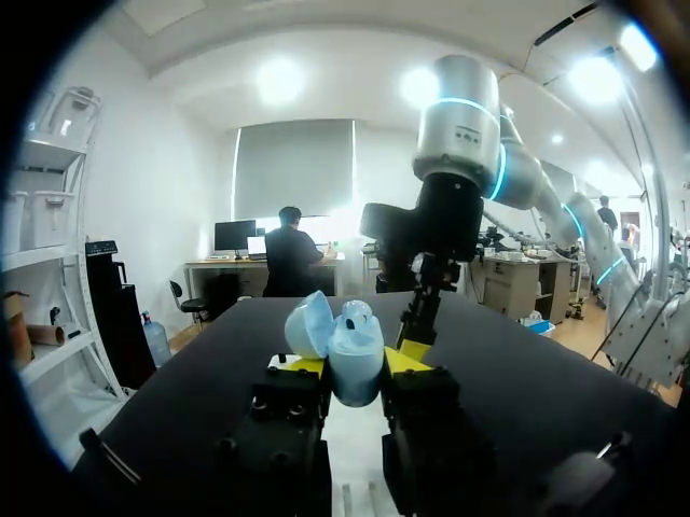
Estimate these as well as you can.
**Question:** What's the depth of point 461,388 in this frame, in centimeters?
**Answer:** 22.5 centimeters.

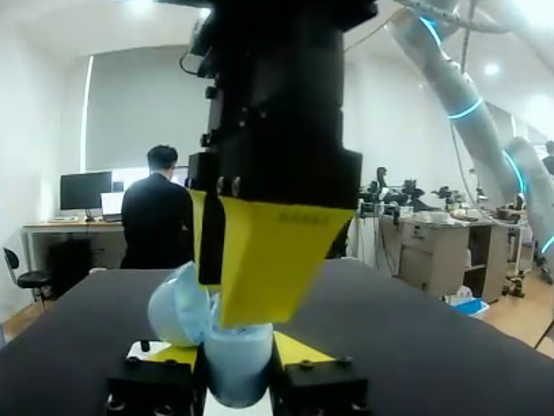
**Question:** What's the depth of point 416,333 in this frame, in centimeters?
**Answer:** 32.4 centimeters.

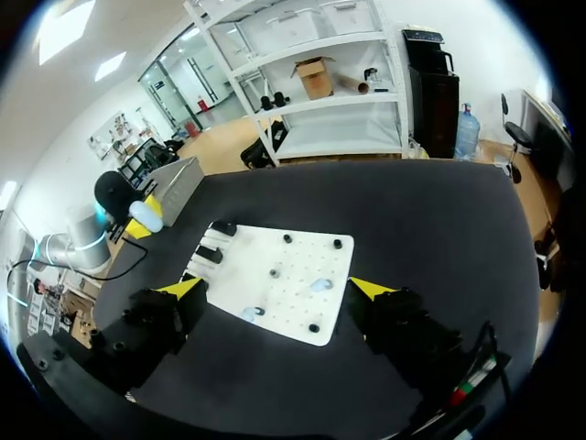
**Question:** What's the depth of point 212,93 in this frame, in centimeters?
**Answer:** 320.1 centimeters.

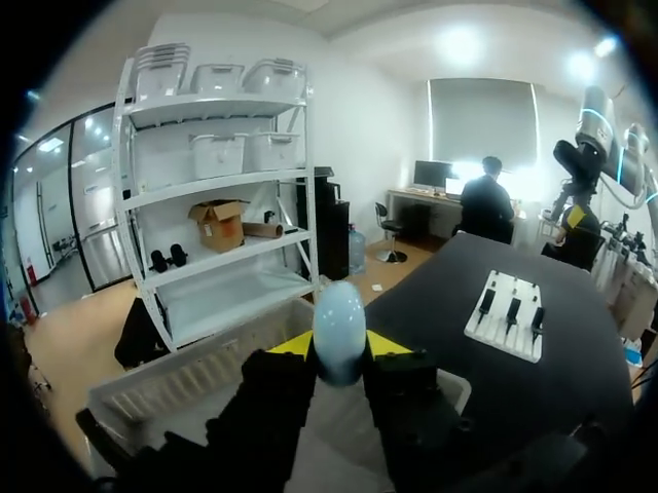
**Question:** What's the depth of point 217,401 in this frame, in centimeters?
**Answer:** 18.7 centimeters.

